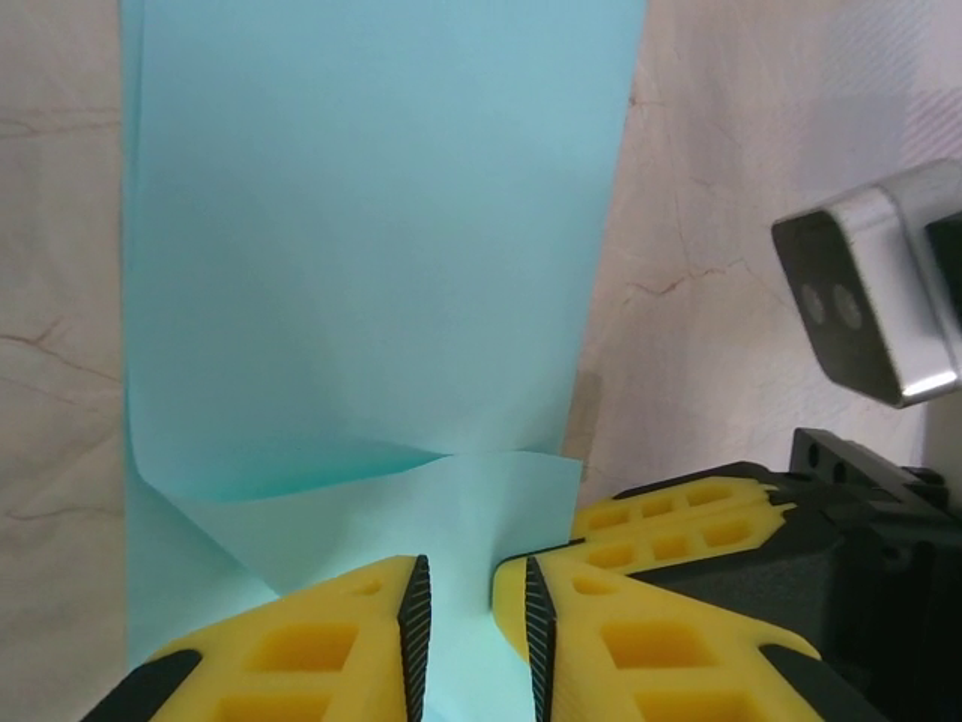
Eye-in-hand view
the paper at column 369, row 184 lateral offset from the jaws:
left 18 mm
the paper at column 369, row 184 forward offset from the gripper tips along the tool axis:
33 mm
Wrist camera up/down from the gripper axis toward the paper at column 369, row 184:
up
